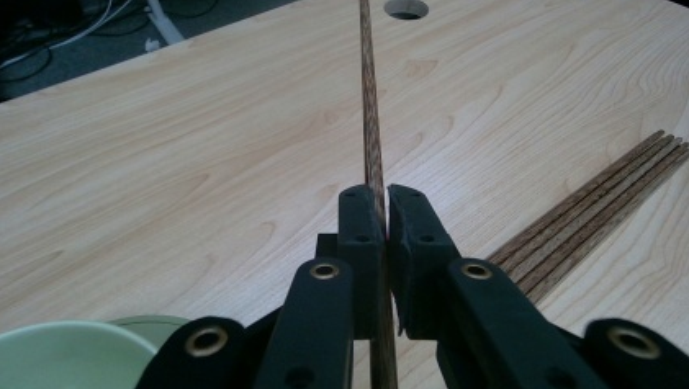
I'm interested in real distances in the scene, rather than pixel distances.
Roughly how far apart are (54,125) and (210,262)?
191mm

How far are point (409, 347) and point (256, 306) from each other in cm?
8.7

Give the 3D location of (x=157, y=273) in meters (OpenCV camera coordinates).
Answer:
(-0.111, 0.047, 0.210)

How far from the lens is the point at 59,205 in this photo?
0.780ft

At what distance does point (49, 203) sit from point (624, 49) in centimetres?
50.7

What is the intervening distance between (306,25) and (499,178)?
251 mm

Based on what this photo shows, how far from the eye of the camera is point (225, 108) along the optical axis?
29.4 centimetres

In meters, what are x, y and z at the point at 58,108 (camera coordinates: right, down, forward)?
(-0.238, -0.072, 0.293)

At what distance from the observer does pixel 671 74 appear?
323mm

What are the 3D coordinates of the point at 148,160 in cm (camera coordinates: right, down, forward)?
(-14.5, -2.5, 26.1)

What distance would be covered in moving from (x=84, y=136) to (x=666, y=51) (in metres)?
0.530

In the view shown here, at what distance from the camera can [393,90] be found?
308mm

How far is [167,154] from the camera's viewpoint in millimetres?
264

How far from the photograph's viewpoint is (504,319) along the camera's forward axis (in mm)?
59

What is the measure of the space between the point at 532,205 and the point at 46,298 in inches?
11.98

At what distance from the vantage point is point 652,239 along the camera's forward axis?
0.224 meters

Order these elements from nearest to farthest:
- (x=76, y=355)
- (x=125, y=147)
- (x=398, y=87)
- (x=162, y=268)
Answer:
(x=76, y=355)
(x=162, y=268)
(x=125, y=147)
(x=398, y=87)

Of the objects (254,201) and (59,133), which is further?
(59,133)

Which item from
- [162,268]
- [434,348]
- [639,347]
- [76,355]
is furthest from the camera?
[162,268]

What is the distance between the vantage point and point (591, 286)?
0.206 meters

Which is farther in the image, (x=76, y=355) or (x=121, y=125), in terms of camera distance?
(x=121, y=125)

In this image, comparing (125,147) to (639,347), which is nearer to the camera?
(639,347)

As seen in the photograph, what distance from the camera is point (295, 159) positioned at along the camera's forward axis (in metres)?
0.262
